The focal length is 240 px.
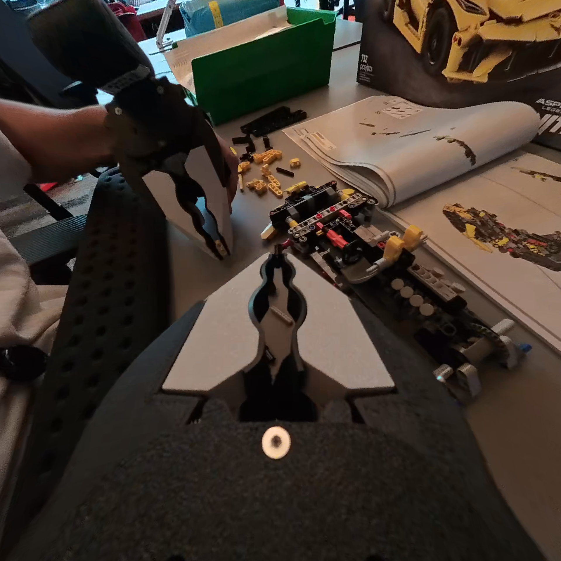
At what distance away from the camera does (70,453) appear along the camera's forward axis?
0.491 feet

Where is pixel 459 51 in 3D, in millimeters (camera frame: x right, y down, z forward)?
(236, -303, 312)

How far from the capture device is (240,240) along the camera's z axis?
272mm

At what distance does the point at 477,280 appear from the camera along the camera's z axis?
194mm

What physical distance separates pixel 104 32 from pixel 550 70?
16.21 inches

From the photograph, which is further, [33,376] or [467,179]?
[467,179]

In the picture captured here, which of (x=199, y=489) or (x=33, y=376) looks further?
(x=33, y=376)

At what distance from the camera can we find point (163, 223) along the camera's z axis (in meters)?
0.303

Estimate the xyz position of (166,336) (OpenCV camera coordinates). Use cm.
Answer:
(-3.9, 1.9, 8.0)

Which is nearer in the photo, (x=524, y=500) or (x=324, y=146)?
(x=524, y=500)

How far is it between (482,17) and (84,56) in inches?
16.58

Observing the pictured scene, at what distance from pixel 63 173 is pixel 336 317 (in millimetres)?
420

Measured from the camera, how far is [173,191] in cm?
22.0

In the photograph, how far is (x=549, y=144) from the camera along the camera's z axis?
27.5cm

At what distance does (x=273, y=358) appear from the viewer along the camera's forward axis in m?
0.181

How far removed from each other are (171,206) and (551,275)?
327 millimetres

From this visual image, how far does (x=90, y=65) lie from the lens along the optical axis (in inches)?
5.52

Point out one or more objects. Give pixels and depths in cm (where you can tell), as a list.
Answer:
- dark red pin (285,242)
- open instruction booklet (409,145): 26.2 cm
